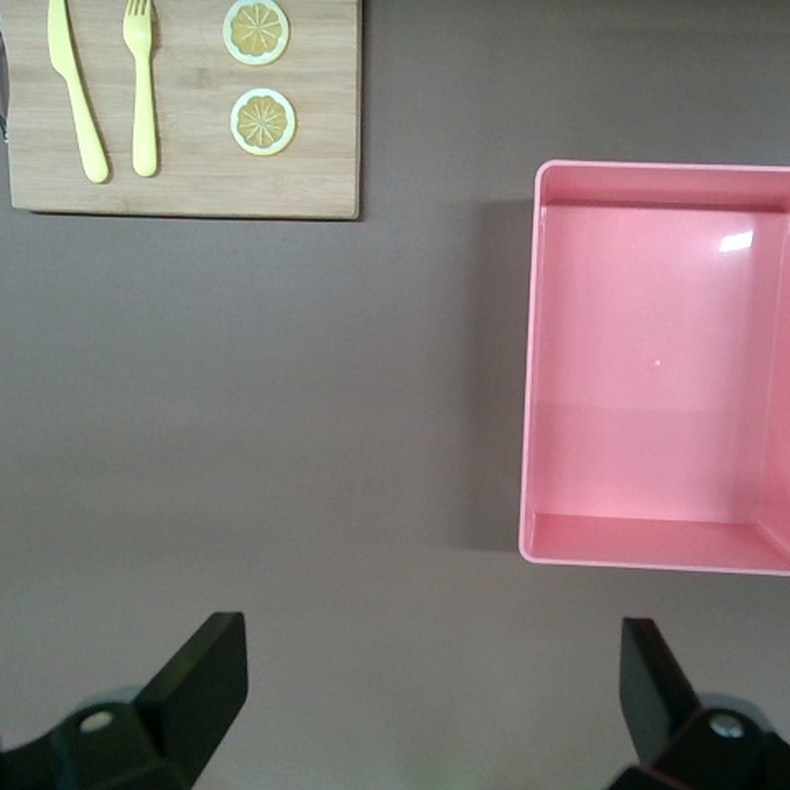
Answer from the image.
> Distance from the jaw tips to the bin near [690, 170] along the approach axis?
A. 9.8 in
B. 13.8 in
B
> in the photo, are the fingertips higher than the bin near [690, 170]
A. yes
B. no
B
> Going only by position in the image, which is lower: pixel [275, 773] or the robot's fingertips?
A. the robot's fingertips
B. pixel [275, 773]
B
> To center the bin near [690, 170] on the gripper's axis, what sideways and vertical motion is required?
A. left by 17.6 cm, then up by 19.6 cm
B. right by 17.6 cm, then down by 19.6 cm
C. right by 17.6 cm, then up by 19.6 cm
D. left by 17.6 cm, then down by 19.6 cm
C
